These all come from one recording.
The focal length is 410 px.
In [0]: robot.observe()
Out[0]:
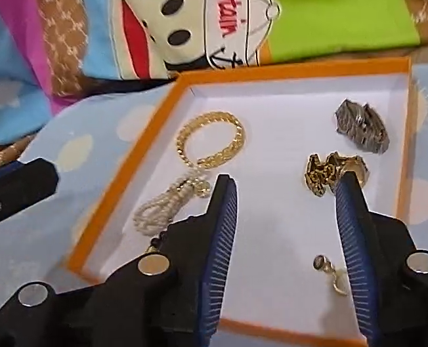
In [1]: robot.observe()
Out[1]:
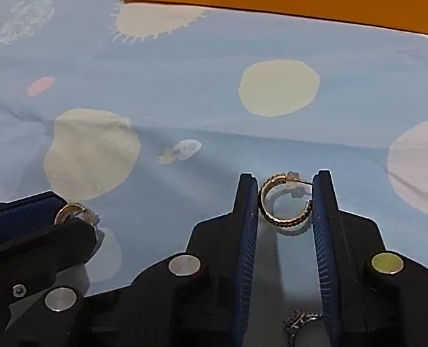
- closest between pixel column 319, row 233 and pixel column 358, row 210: pixel column 319, row 233
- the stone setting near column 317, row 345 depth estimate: 114 millimetres
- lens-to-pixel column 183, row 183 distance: 157 millimetres
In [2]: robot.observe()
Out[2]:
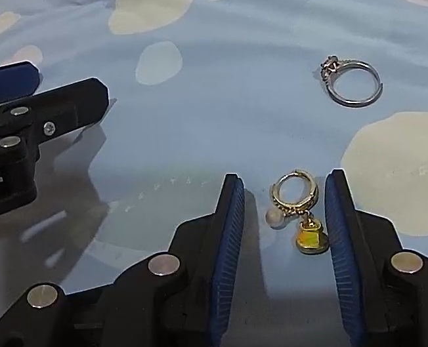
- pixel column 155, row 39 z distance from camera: 193 millimetres
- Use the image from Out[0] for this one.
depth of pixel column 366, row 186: 249 millimetres
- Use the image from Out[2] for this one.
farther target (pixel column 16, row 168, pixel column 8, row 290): pixel column 8, row 290
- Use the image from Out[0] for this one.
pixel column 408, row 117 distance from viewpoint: 233 millimetres
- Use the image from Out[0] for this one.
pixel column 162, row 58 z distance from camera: 462 millimetres
